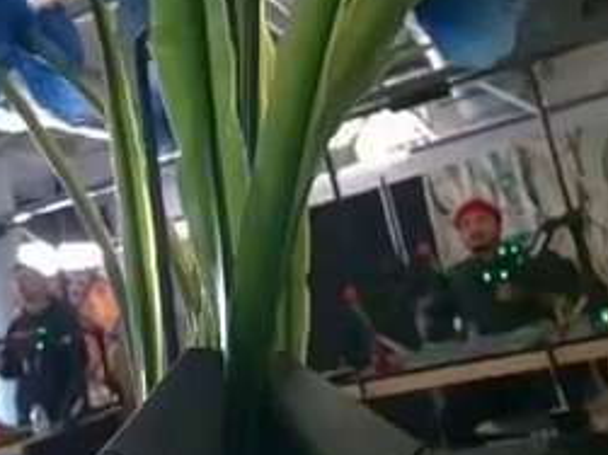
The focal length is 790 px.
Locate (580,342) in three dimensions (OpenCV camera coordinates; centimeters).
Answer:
(84.8, 36.3, 260.5)

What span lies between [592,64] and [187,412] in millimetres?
5000

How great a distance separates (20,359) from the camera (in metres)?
3.511

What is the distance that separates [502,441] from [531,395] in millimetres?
200

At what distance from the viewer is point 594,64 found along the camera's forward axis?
15.504 ft

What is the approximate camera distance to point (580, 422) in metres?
2.648

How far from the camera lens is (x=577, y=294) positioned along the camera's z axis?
314.3 centimetres

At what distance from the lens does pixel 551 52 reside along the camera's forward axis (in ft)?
15.700

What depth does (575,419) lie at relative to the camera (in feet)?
8.702

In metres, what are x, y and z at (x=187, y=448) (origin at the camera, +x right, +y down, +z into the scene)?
(-0.011, 0.021, 0.073)

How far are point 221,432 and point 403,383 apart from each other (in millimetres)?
2632

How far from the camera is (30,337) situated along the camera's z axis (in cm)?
355.9

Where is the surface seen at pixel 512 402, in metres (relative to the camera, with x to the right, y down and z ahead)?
(0.680, 0.588, 2.734)

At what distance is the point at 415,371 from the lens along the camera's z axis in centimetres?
271.7

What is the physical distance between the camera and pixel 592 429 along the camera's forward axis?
2.548 metres
